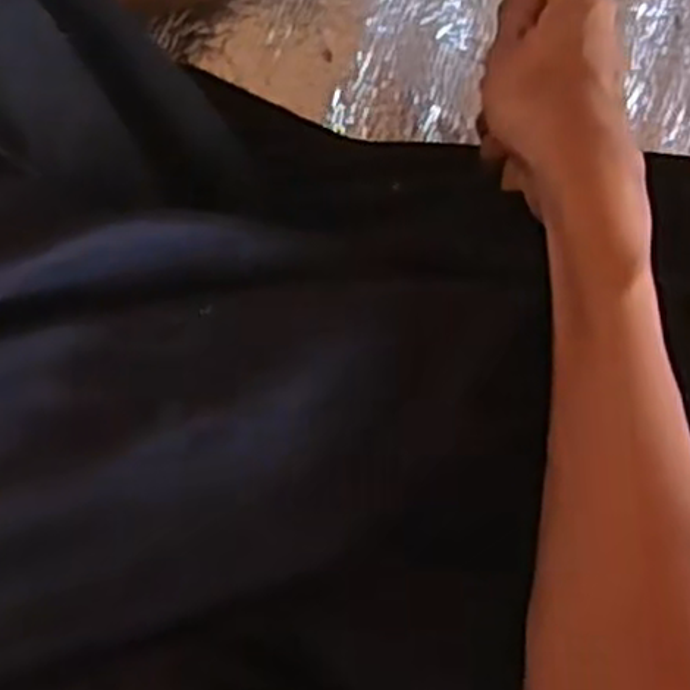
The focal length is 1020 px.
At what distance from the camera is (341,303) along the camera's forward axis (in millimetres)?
385

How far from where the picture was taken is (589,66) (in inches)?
17.17

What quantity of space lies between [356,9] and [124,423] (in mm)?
299

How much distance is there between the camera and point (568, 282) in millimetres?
408

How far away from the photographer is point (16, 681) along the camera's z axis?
34.7 centimetres

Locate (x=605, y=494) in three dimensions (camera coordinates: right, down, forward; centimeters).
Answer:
(9.0, 5.0, 37.3)

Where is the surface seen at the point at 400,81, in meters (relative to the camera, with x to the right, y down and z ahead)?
(0.031, -0.149, 0.563)

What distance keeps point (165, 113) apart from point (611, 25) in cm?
20.6

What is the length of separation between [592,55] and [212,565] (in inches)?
10.41

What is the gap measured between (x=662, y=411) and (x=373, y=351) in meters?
0.106

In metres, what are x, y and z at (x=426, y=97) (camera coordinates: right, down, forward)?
(0.046, -0.141, 0.568)

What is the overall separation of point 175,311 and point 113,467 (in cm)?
5.8

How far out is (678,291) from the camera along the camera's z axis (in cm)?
45.1

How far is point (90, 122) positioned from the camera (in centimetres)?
40.3

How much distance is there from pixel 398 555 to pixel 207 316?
112 millimetres

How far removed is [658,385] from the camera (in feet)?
1.267

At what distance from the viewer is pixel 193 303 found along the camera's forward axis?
0.370 metres

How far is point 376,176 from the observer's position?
19.23 inches
